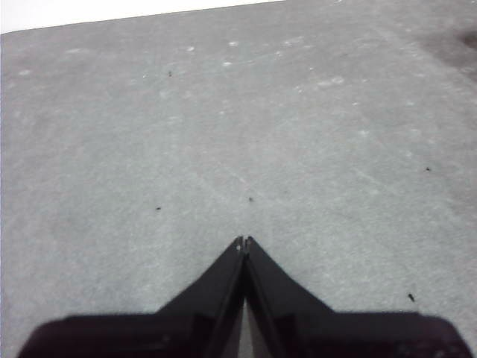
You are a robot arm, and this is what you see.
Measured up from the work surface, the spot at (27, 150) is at 0.0 cm.
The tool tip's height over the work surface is 7.7 cm.
